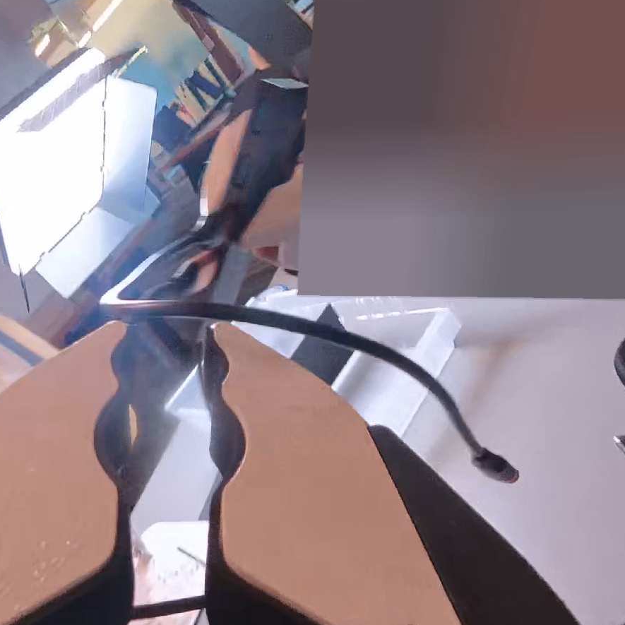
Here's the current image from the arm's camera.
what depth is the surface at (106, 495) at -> 2.9 inches
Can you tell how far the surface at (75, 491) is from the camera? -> 2.9 inches
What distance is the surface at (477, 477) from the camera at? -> 20.5 inches
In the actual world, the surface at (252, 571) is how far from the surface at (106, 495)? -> 0.9 inches
